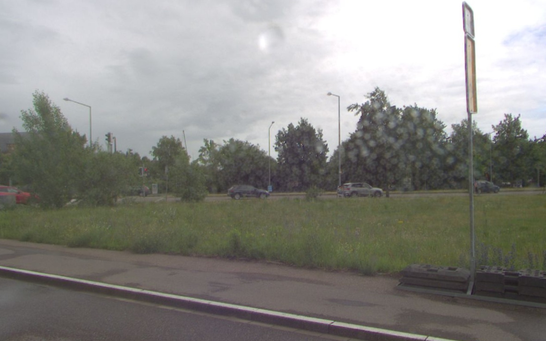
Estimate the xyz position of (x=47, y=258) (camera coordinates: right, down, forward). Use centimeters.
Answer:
(-452, 170, 919)

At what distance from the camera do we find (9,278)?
7869 millimetres

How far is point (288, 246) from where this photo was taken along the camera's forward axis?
8.94m

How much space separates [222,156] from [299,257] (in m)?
57.4

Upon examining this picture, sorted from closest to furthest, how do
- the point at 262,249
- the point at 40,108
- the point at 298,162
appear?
the point at 262,249 → the point at 40,108 → the point at 298,162

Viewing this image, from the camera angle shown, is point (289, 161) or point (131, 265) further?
point (289, 161)

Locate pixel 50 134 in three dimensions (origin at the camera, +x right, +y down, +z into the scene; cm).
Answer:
(-1193, -184, 2489)

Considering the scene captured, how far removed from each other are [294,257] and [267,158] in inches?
2625

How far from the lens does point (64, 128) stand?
2528 cm

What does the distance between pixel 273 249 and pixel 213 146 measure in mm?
61280

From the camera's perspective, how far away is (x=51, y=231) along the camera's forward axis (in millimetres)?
12327

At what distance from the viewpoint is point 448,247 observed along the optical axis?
28.5 feet

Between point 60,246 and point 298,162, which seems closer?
point 60,246

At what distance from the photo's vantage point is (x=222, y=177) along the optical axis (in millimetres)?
76307

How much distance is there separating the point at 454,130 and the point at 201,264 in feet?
248

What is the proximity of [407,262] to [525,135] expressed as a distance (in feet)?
269

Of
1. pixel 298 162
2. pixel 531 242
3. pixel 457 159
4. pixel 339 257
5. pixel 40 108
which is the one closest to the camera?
pixel 339 257

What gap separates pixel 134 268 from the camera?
315 inches

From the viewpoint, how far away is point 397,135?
43.5m

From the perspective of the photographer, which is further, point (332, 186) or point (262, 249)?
point (332, 186)

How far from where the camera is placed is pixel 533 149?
76395 mm

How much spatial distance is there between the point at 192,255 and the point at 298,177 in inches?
2640

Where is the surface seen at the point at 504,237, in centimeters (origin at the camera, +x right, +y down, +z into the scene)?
(619, 171, 1203)
